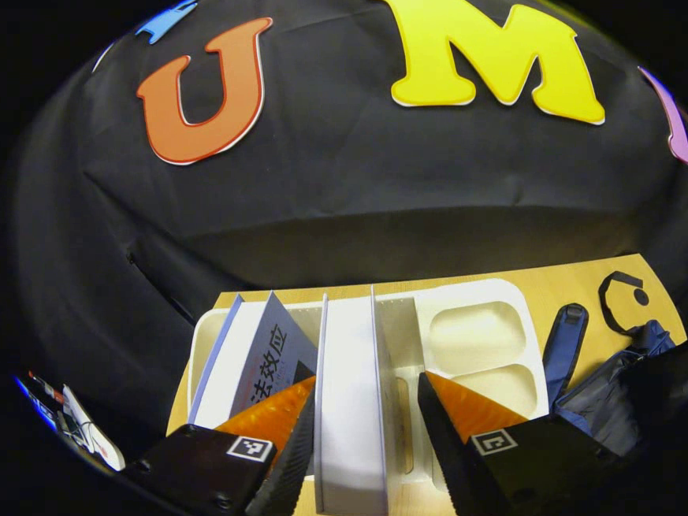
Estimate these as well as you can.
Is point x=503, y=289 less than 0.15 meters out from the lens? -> nope
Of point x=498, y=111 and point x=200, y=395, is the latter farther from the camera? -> nope
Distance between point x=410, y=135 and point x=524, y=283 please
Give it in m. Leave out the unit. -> 0.371
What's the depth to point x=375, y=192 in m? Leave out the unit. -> 0.362
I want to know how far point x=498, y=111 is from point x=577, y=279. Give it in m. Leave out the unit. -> 0.420
